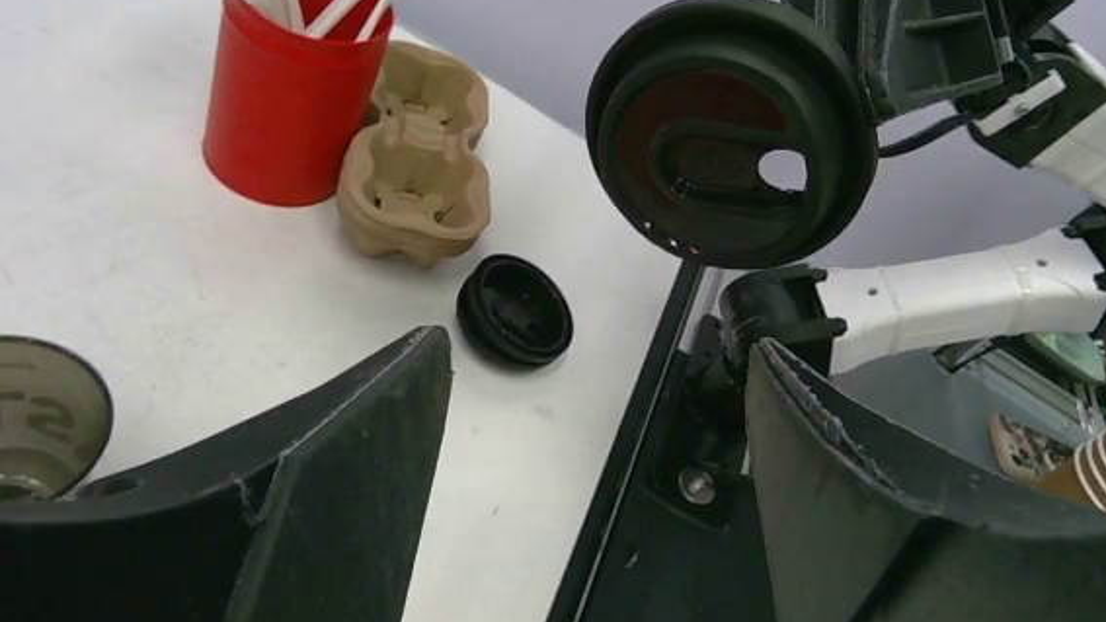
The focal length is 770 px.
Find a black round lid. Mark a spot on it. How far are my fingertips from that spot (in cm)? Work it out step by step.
Where the fingertips would meet: at (594, 350), depth ≈ 14.9 cm
Black round lid: at (513, 312), depth ≈ 57.3 cm
Ahead = object depth − fingertip depth = 57.3 − 14.9 = 42.4 cm
Right of the fingertips ≈ -7.4 cm
Down from the fingertips ≈ 2.1 cm
Straight-line distance = √(ahead² + right² + down²) = √(42.4² + (-7.4)² + 2.1²) = 43.1 cm
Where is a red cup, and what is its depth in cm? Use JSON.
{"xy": [287, 102], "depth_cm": 49.9}
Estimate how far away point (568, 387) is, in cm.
58.3
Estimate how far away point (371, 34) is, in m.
0.527
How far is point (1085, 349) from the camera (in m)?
0.977
